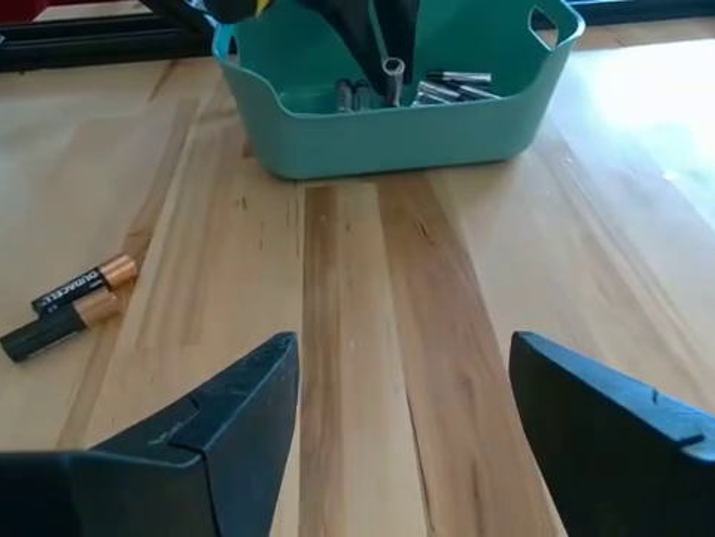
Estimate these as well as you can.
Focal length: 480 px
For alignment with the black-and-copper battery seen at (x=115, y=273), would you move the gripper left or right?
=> Left for the black-and-copper battery seen at (x=115, y=273).
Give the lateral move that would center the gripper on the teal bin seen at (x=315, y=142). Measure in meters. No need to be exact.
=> Approximately 0.04 meters to the left.
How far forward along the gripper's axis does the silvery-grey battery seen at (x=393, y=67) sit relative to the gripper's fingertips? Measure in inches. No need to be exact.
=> Roughly 10 inches.
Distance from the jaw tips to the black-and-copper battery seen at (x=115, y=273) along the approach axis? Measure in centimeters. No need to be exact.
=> Approx. 13 centimeters.
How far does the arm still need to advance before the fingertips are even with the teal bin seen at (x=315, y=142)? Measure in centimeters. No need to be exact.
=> Approximately 19 centimeters.
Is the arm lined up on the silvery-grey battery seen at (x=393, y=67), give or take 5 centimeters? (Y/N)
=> N
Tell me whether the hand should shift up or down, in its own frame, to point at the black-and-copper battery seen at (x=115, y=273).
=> Move down.
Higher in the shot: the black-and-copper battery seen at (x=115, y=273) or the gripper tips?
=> The black-and-copper battery seen at (x=115, y=273) is higher in the shot.
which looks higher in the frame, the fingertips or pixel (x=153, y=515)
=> In the frame, the fingertips appear higher than pixel (x=153, y=515).
